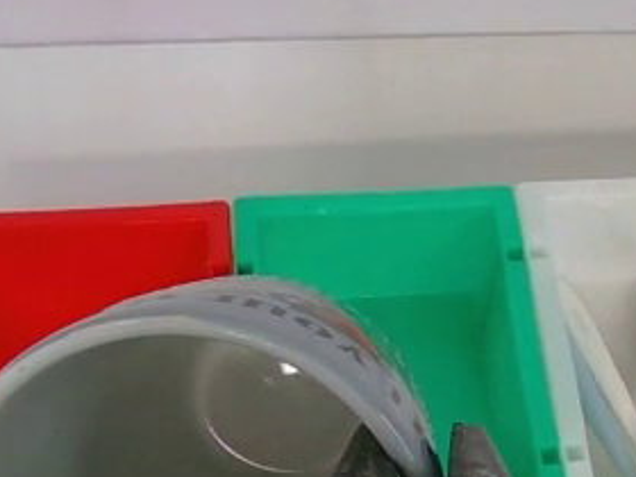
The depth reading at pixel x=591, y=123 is 53.5 centimetres.
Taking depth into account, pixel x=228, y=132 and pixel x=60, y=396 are 40.2 centimetres apart.
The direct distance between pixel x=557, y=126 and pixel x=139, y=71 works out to 23.1 centimetres.
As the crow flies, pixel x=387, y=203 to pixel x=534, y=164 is 13.8 centimetres.
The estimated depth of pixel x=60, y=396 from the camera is 14.2 centimetres.
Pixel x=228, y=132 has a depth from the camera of 53.7 centimetres.
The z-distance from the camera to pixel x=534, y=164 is 52.2 centimetres.
